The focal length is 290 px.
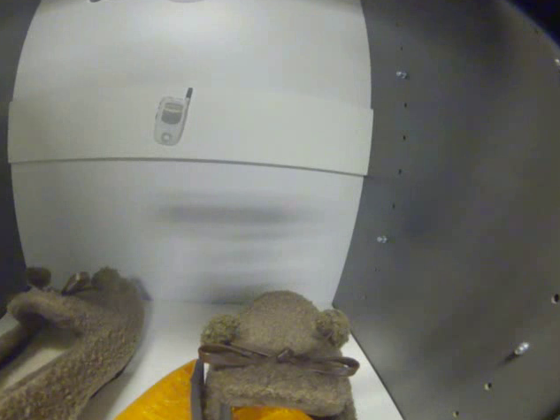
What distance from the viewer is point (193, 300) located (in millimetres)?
281

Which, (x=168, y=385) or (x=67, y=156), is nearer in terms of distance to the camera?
(x=168, y=385)

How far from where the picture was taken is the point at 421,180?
0.193 m

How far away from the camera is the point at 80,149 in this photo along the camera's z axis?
21.4 centimetres

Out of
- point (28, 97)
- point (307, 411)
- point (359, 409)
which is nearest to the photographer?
point (307, 411)

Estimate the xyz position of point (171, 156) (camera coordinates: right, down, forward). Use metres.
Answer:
(-0.092, -0.055, 0.237)

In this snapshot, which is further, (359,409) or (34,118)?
(34,118)

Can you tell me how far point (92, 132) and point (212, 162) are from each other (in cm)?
11.6

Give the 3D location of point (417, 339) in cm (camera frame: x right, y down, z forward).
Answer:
(10.1, 9.5, 16.6)

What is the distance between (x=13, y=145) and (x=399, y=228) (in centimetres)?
36.2

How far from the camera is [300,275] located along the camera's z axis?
0.298m

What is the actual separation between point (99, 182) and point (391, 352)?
0.986 feet

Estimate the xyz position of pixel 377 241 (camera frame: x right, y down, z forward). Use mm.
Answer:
(87, 29, 246)

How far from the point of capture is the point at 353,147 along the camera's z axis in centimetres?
26.7

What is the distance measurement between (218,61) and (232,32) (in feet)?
0.131

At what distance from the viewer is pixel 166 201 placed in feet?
0.812

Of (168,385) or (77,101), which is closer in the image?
(168,385)

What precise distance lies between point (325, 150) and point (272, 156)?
0.050 meters

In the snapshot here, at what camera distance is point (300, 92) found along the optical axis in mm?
246

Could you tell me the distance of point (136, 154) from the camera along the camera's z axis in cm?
22.9

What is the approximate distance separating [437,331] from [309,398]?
107mm

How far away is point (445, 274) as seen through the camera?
157mm

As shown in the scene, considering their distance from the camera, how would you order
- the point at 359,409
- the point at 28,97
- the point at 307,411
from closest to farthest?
the point at 307,411
the point at 359,409
the point at 28,97
